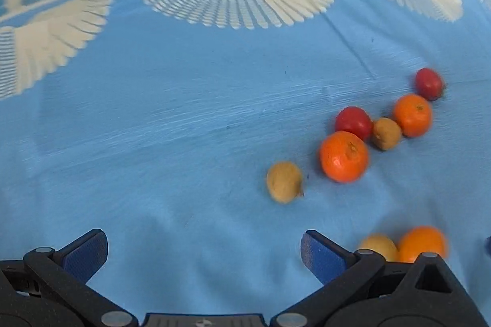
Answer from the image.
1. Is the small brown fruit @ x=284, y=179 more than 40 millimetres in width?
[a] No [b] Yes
a
